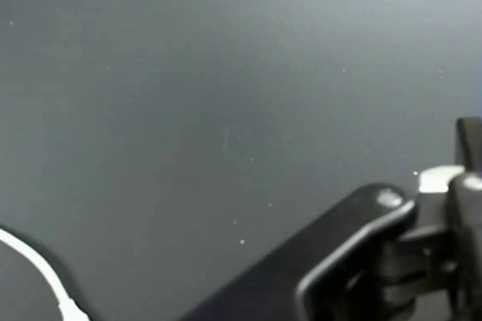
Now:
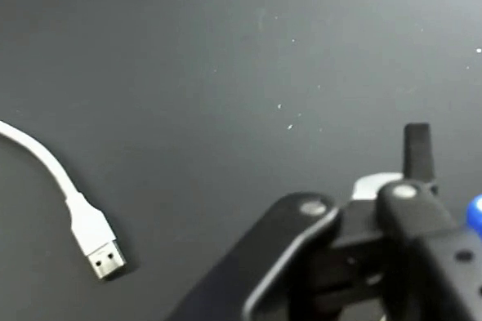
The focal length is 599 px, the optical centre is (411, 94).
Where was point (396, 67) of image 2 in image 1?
[340, 187]
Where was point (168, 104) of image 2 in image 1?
[143, 219]
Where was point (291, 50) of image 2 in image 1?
[249, 169]
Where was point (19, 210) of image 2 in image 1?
[25, 307]
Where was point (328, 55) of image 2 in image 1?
[282, 175]
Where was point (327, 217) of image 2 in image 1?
on the gripper
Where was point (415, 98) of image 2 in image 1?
hidden
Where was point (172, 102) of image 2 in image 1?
[147, 217]
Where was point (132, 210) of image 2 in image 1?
[111, 310]
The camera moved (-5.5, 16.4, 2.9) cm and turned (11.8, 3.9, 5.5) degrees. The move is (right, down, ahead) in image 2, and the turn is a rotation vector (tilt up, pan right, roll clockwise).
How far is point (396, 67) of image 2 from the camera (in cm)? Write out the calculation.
Same point in image 1: (340, 187)
Lens distortion: small
With the camera's turn undone = (340, 187) rotated by (-11.8, -3.9, -5.5) degrees = (309, 330)
Disparity in y = 330 - 67 = 263 px
Pixels from centre = 330 - 94 = 236 px
Depth = (focal length * move down - pixels from centre * move ahead) / disparity = (599 * 16.4 - 236 * 2.9) / 263 = (9823.6 - 684.4) / 263 = 9139.2 / 263 = 34.7 cm
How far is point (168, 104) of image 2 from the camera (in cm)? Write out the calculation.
Same point in image 1: (143, 219)
Lens distortion: small
With the camera's turn undone = (143, 219) rotated by (-11.8, -3.9, -5.5) degrees = (91, 393)
Disparity in y = 393 - 104 = 289 px
Pixels from centre = 393 - 94 = 299 px
Depth = (focal length * move down - pixels from centre * move ahead) / disparity = (599 * 16.4 - 299 * 2.9) / 289 = (9823.6 - 867.1) / 289 = 8956.5 / 289 = 31.0 cm
